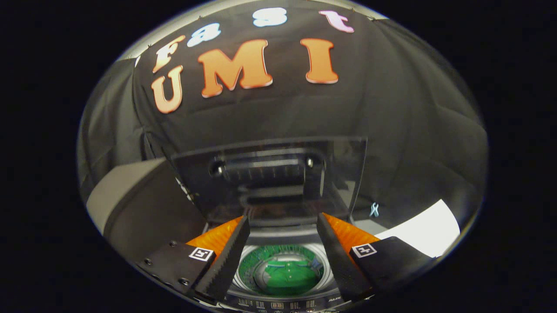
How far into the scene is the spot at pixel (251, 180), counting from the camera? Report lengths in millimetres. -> Approximately 257 millimetres
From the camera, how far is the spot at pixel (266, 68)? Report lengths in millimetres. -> Approximately 521 millimetres
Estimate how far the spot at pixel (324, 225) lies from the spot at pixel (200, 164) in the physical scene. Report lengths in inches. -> Approximately 9.4 inches
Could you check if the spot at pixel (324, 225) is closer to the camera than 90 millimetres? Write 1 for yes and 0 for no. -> 0
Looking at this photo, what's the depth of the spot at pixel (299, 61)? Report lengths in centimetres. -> Approximately 49.9 centimetres
